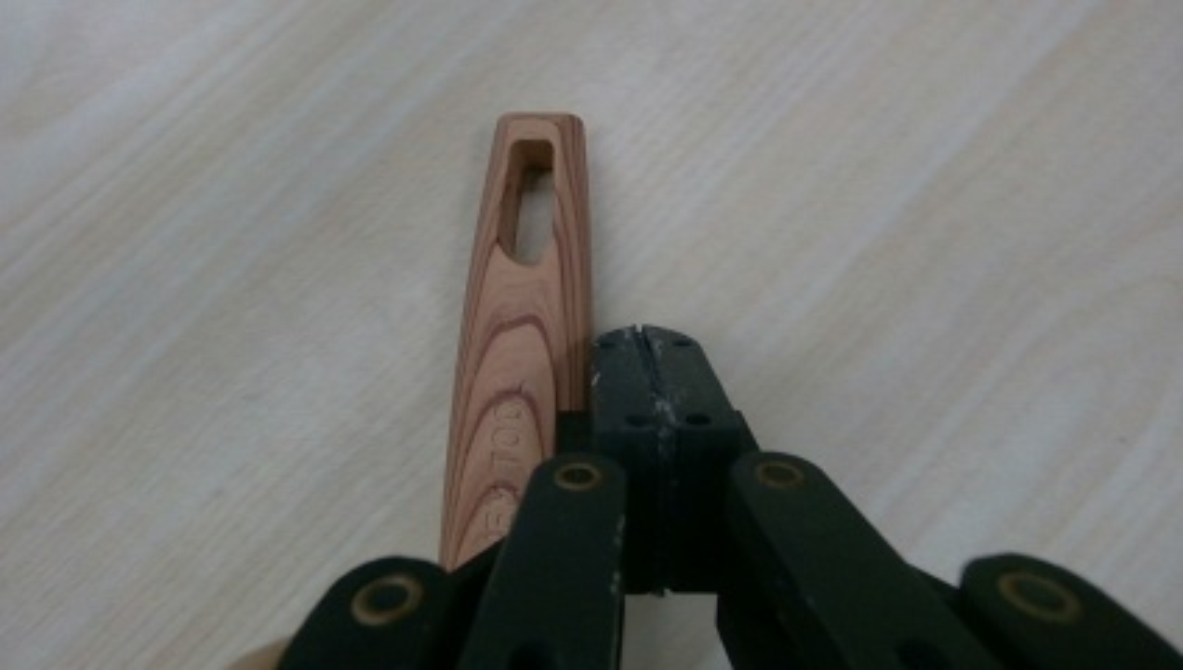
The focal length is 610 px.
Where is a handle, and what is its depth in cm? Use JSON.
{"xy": [528, 302], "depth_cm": 9.2}
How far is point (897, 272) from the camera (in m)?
0.117
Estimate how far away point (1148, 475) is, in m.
0.114
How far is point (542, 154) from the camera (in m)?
0.115
